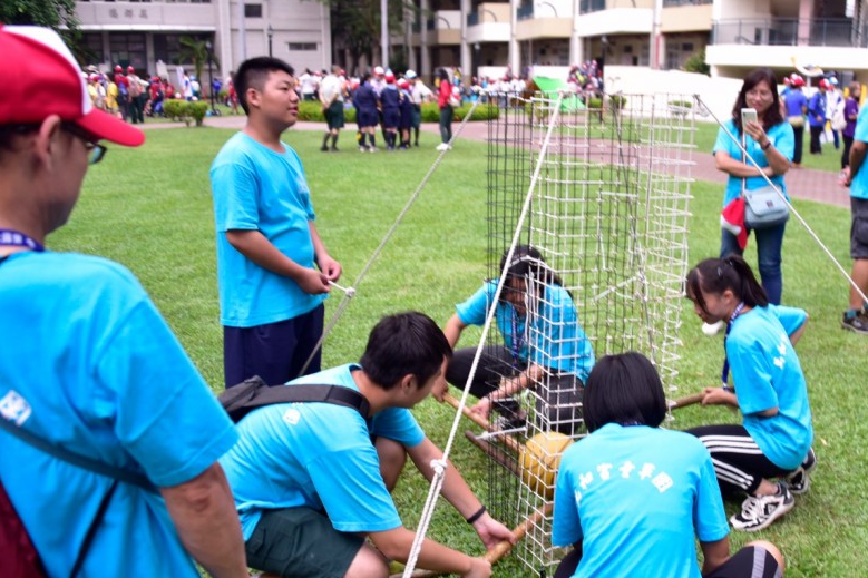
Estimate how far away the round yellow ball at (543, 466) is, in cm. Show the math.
Opposite edges: (561, 433), (538, 496)
Physical size ≈ 26.2 cm
Size in the image = √((561 - 538)² + (496 - 433)²) = 67 px
Focal length ≈ 890 px
Depth = focal length · physical size / size in the image = 890 · 26.2 / 67 = 348.0 cm
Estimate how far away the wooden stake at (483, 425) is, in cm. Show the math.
Opposite edges: (443, 399), (520, 451)
Physical size ≈ 41.9 cm
Size in the image = √((520 - 443)² + (451 - 399)²) = 93 px
Depth = focal length · physical size / size in the image = 890 · 41.9 / 93 = 401.0 cm
